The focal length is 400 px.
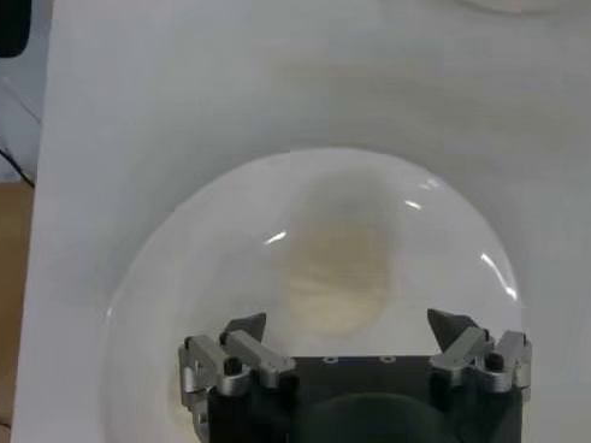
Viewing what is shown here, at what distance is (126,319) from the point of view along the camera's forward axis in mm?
263

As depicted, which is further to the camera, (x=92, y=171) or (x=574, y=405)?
(x=574, y=405)

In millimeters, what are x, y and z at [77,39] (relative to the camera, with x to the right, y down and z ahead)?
(-141, -119, 273)

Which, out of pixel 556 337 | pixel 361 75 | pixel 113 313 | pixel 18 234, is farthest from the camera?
pixel 18 234

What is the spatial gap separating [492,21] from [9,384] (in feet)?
4.00

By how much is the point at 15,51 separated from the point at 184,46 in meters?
0.62

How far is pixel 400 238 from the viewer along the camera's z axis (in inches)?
11.63

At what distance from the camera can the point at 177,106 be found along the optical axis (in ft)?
0.92

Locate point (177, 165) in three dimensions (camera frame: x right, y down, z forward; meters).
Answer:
(-0.081, -0.038, 0.283)

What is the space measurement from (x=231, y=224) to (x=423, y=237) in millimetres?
142

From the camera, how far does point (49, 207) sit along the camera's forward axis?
0.901 ft

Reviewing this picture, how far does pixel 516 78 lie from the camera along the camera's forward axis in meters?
0.31

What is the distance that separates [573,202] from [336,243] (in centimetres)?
21.7

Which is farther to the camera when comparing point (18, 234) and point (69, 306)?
point (18, 234)

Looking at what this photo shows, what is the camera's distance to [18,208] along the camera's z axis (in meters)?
0.96

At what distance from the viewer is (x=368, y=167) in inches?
10.69

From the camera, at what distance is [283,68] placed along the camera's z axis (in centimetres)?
28.9

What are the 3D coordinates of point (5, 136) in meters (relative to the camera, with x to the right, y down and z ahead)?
(-0.507, -0.148, 0.743)

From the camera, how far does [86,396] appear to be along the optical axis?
0.925 ft

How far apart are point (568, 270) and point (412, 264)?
0.15 m

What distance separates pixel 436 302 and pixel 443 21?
0.22 m

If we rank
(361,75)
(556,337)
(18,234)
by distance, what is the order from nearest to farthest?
(361,75), (556,337), (18,234)

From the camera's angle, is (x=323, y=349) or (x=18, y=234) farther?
(x=18, y=234)
